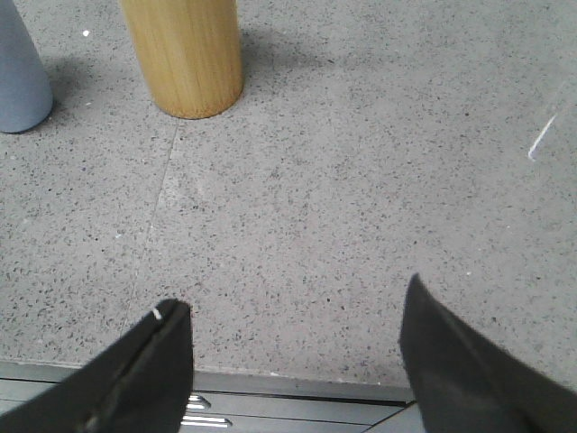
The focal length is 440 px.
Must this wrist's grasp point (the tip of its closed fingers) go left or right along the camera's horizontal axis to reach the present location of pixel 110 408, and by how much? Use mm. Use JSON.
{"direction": "left", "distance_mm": 30}

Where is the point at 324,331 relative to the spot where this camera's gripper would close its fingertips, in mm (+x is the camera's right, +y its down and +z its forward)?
(21, 46, 161)

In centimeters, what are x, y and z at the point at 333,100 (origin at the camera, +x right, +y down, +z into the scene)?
(4.1, -9.0, 37.9)

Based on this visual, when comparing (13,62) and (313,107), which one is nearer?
(13,62)

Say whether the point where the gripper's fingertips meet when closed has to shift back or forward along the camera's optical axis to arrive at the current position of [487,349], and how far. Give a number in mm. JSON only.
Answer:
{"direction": "back", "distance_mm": 33}

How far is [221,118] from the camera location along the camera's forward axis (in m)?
0.369

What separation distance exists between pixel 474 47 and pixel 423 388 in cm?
39.1

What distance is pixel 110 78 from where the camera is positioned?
1.289 ft

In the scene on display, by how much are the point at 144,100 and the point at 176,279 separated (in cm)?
16.8

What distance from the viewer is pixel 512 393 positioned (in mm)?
69

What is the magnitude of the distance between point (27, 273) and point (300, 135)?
0.719 ft

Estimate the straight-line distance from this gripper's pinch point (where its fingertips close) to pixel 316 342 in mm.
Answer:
167

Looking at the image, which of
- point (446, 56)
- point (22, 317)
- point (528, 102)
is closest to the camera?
point (22, 317)

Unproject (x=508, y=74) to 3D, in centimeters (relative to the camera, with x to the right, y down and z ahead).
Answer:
(19.6, -11.6, 39.4)

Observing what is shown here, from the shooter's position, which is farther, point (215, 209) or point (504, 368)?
point (215, 209)

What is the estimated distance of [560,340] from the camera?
0.274 m

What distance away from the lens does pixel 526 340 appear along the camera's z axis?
274 millimetres

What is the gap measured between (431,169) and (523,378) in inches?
11.14

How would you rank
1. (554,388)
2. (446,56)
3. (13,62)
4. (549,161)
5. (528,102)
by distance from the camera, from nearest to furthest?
(554,388), (13,62), (549,161), (528,102), (446,56)

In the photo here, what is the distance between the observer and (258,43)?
16.39 inches

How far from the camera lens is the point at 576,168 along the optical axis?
13.43 inches

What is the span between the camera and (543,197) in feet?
1.076

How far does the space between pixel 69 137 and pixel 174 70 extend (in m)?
0.108

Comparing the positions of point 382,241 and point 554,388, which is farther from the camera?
point 382,241

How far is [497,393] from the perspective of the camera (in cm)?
6.9

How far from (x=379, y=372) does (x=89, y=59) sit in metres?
0.358

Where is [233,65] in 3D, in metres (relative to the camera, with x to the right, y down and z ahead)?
(-0.041, -0.110, 0.348)
